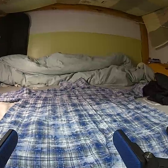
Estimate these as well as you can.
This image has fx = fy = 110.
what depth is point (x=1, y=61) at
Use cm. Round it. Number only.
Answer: 88
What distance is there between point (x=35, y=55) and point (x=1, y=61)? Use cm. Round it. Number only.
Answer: 44
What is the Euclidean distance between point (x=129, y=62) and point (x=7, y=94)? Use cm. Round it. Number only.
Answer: 130
